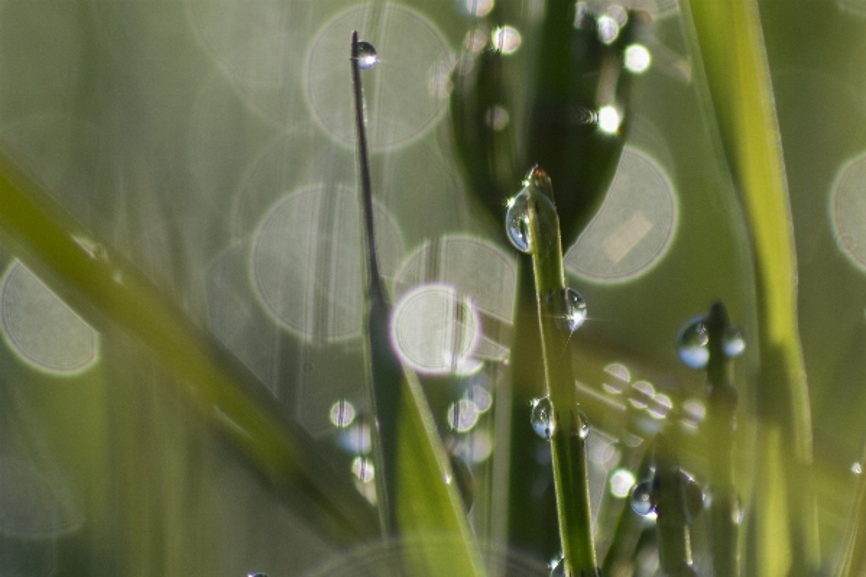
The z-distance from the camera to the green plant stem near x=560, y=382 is 1.7in.
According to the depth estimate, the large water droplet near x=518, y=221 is 1.9in from the camera.
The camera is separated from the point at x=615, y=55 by 2.0in.
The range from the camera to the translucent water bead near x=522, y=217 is 1.9in.
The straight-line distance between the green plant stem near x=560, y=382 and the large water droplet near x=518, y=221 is 0.4in.
